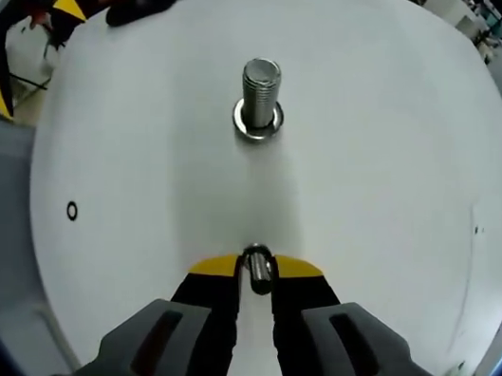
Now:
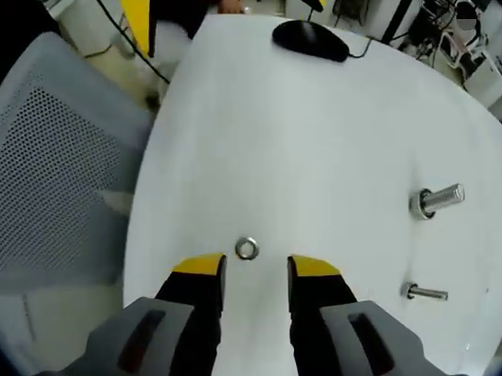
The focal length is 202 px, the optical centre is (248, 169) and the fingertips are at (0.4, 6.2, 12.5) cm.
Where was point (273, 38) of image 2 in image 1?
[108, 22]
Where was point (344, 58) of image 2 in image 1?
[173, 3]
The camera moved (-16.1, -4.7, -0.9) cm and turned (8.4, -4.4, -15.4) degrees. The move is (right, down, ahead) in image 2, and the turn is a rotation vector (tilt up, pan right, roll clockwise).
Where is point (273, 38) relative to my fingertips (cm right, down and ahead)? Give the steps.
In image 1: (108, 22)
Lens distortion: too large to triangulate
Depth by eye ~ 23.1 cm
Right of the camera ~ 3.5 cm
Down from the camera ~ -17.8 cm
Offset = (right, down, depth) - fingertips = (3.5, -17.8, 23.1) - (0.4, 6.2, 12.5) = (3.1, -24.0, 10.6) cm
Would the fingertips close on that exact spot? no
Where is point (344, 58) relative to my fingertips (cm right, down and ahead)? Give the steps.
In image 1: (173, 3)
Lens distortion: too large to triangulate
Depth by eye ~ 22.3 cm
Right of the camera ~ 13.2 cm
Down from the camera ~ -15.2 cm
Offset = (right, down, depth) - fingertips = (13.2, -15.2, 22.3) - (0.4, 6.2, 12.5) = (12.8, -21.4, 9.8) cm
Would the fingertips close on that exact spot? no
